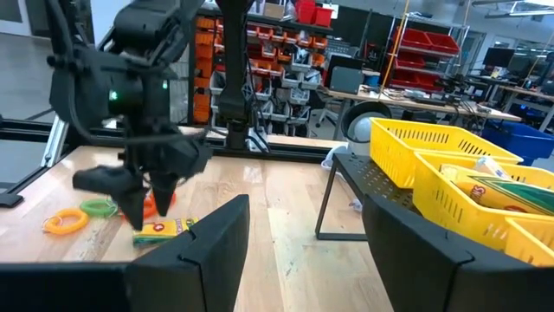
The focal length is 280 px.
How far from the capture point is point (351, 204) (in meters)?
0.573

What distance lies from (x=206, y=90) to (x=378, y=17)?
136.91 inches

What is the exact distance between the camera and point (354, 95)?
221.4cm

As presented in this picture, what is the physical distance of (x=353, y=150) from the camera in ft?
2.080

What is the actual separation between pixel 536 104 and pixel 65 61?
6.793 meters

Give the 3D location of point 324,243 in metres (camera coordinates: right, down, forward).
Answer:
(0.076, 0.142, 0.460)

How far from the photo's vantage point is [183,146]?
1.140 ft

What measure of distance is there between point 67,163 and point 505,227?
702mm

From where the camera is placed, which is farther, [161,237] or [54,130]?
[54,130]

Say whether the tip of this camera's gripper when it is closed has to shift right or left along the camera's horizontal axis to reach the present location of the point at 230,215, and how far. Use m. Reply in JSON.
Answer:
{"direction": "left", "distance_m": 0.025}

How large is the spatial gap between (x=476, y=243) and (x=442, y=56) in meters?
5.504

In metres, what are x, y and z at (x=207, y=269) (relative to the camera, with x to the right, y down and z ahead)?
(-0.016, 0.025, 0.062)

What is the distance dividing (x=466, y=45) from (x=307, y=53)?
4287 millimetres

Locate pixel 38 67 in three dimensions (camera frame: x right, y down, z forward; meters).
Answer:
(-3.321, -1.247, 3.820)

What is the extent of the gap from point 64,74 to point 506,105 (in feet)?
20.783

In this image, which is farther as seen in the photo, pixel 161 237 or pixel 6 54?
pixel 6 54

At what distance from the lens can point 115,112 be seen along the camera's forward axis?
0.932 feet

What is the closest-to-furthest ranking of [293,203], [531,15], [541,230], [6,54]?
[541,230], [293,203], [6,54], [531,15]

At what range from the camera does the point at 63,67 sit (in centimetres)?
25.9

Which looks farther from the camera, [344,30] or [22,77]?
[344,30]

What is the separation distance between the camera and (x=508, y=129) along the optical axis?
2851 mm

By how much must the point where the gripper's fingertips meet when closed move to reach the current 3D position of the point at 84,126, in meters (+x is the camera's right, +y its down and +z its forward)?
(-0.200, -0.049, 0.160)

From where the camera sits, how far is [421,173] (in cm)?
27.9

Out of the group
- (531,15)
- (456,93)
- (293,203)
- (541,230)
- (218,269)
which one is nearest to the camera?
(218,269)

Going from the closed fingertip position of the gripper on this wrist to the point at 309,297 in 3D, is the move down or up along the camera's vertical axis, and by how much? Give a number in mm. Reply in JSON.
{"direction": "down", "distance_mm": 163}

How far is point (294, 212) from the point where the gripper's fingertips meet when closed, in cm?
42.7

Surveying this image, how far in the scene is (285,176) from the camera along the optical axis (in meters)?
0.651
